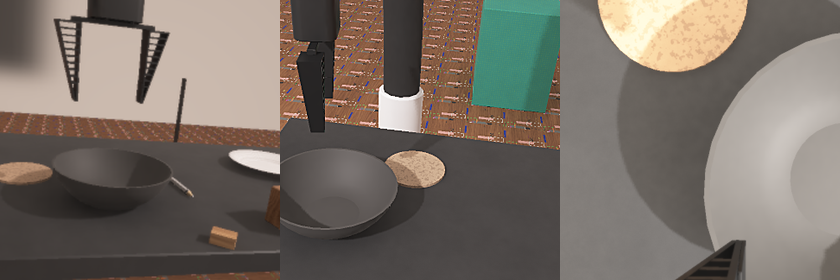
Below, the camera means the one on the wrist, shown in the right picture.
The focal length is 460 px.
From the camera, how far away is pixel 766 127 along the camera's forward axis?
28.5 cm

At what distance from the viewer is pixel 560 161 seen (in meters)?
0.322

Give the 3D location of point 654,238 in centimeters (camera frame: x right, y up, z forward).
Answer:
(-3.0, -6.6, 31.7)

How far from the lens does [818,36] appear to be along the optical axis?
0.297 meters

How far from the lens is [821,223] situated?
11.78 inches

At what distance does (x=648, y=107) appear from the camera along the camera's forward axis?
313 millimetres

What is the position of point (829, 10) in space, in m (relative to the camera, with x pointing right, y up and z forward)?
(0.086, 0.087, 0.295)

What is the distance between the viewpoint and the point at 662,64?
1.004ft

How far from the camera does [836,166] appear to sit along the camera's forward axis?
29.6cm

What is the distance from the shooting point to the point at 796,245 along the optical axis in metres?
0.296

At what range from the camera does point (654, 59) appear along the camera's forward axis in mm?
306
